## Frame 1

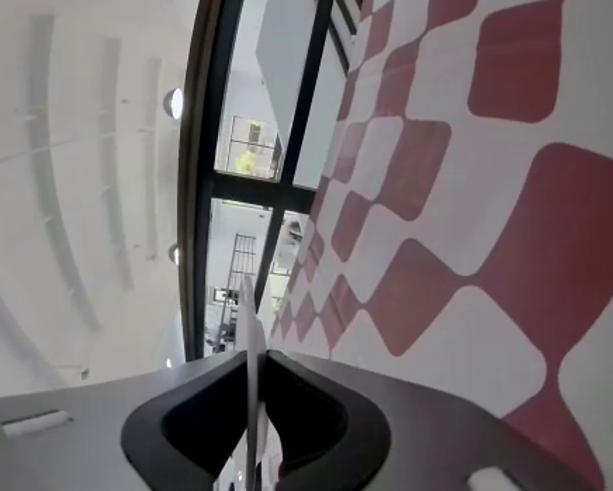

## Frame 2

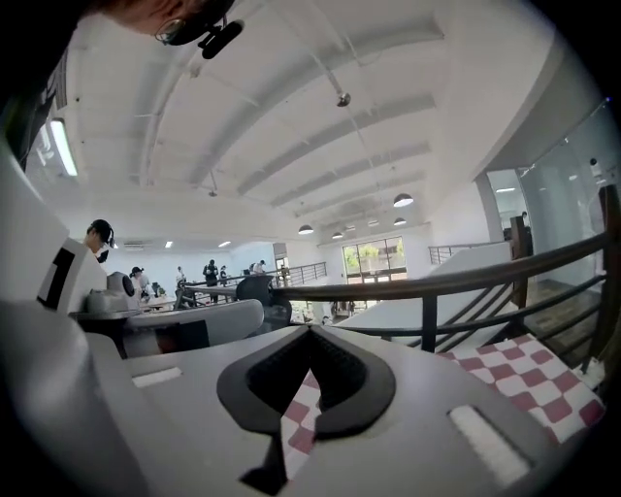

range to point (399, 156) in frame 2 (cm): 312.9
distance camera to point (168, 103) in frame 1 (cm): 249.2
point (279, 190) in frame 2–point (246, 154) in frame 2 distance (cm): 186.8
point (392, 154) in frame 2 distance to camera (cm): 317.4
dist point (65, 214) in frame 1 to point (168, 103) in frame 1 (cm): 240.1
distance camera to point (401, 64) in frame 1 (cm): 18.4
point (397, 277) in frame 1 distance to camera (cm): 18.1
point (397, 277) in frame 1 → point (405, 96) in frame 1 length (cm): 17.4
